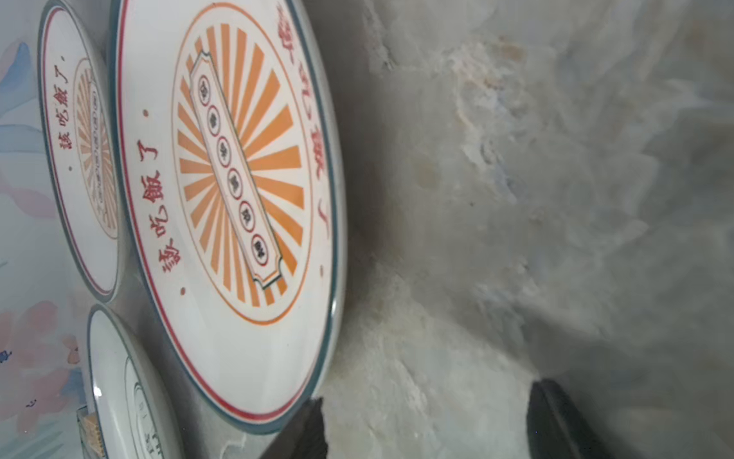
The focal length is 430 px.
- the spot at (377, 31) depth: 0.111 m
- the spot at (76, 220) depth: 0.374 m
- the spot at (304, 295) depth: 0.150 m
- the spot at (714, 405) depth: 0.069 m
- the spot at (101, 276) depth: 0.339 m
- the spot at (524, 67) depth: 0.082 m
